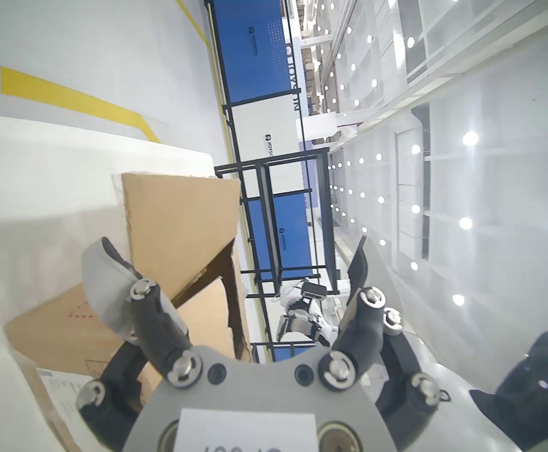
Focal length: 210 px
The depth of pixel (x=435, y=301) is 4.2 m.
For the box wall @ (x=55, y=325) versus pixel (x=406, y=77), closer to the camera is the box wall @ (x=55, y=325).
From the viewpoint of this photo, pixel (x=84, y=319) is 0.2 m away.
The camera's distance to pixel (x=233, y=33) comes out to 2.6 m.
From the camera's viewpoint, the farther of pixel (x=421, y=109) and pixel (x=390, y=147) is pixel (x=390, y=147).
